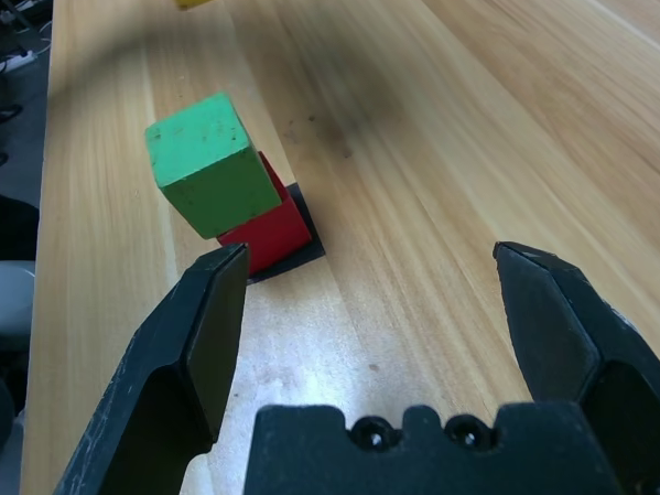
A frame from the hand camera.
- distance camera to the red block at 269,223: 21.3 cm.
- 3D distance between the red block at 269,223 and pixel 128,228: 11.3 cm.
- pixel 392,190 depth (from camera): 24.4 cm.
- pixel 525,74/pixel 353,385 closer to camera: Pixel 353,385.
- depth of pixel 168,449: 8.1 cm.
